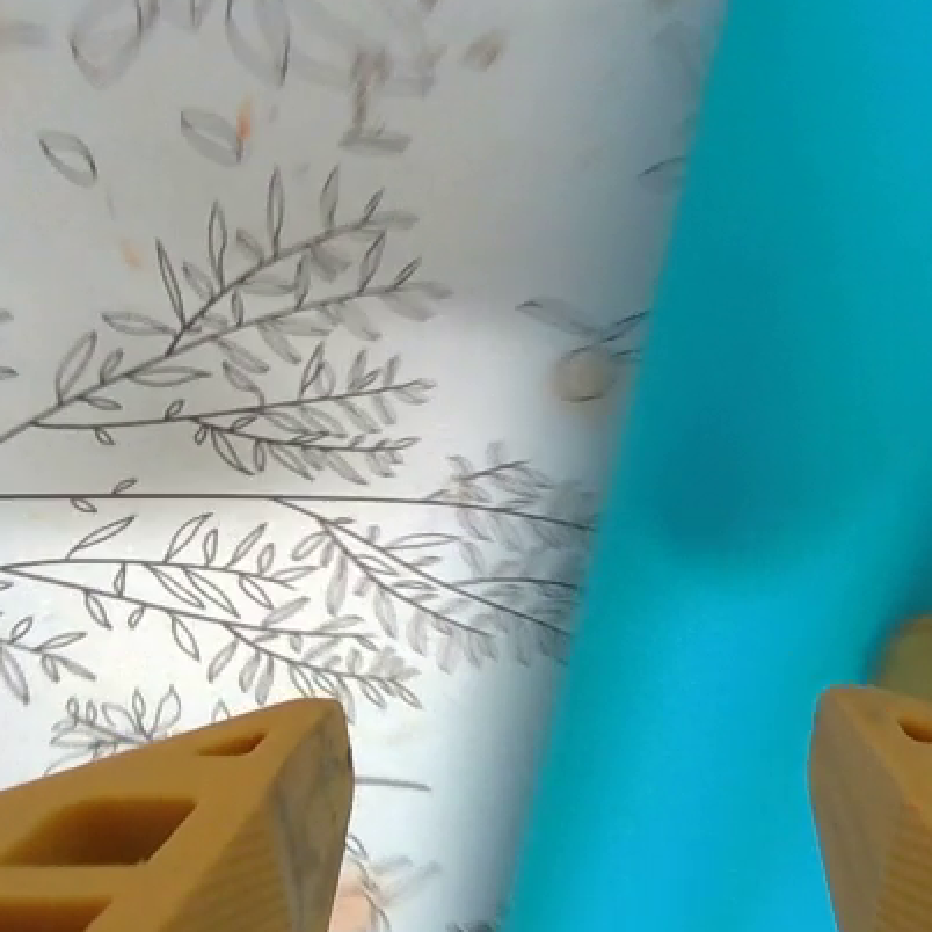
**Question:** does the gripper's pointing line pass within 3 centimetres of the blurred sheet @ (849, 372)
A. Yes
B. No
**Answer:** B. No

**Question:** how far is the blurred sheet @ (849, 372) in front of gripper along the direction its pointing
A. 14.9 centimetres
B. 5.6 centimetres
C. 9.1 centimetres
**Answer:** B. 5.6 centimetres

